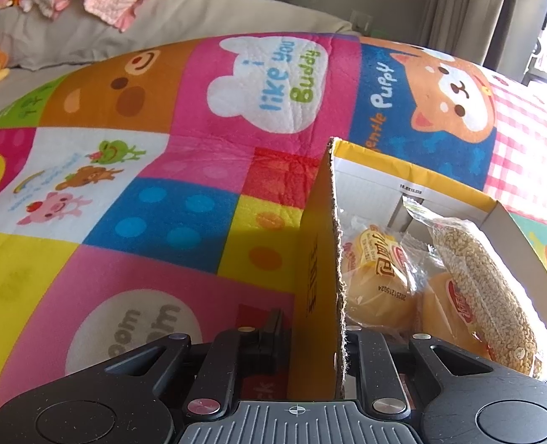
(1) I want to know how far the point at (413, 348) is from the camera. [millimetres]
Solution: 79 mm.
(2) I want to know how far the point at (456, 43) is from the camera. [millimetres]
Solution: 600 mm.
(3) I want to know how far the point at (33, 194) is from the camera. [millimetres]
Solution: 243 mm.
(4) I want to know how far the point at (127, 221) is from the camera. [millimetres]
Solution: 216 mm.
(5) I want to know how far the point at (260, 265) is from the camera. [millimetres]
Solution: 207 mm.
(6) I want to know how far the point at (513, 140) is from the camera. [millimetres]
Solution: 330 mm.
